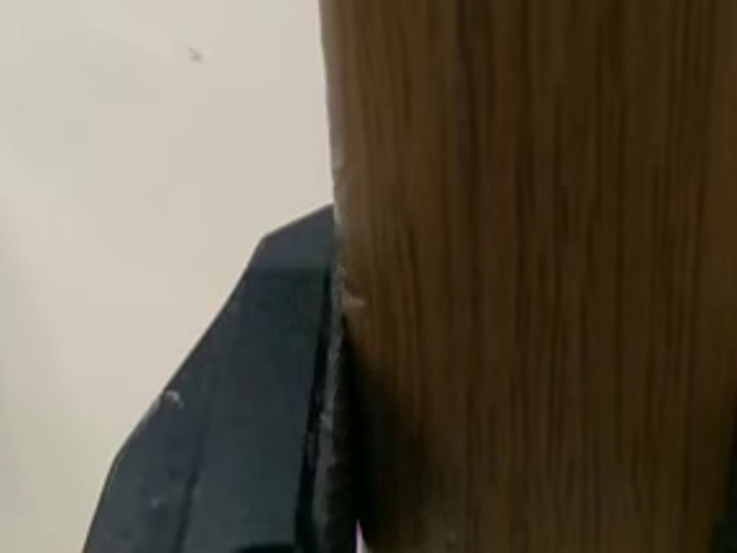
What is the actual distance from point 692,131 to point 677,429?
0.02m

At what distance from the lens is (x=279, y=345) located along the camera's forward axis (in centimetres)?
7.1

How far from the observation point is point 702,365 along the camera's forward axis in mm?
69

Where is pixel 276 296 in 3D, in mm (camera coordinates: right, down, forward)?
(-7, 1, 76)

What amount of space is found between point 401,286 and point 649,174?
0.058 ft

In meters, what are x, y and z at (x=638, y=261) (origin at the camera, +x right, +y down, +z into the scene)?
(0.017, -0.001, 0.064)

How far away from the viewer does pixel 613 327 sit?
67mm

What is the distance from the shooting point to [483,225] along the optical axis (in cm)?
6.3

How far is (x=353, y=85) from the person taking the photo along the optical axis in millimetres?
62

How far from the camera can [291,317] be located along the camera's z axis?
74 mm

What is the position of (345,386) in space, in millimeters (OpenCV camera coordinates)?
(-2, 8, 73)

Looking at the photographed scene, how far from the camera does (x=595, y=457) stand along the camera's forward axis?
0.238 ft

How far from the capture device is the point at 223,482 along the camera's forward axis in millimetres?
62

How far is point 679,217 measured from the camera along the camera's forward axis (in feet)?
0.21

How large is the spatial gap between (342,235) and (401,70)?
1.4cm

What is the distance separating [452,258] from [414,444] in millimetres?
16

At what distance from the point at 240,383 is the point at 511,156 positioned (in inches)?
0.94

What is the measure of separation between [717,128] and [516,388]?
2.2 cm
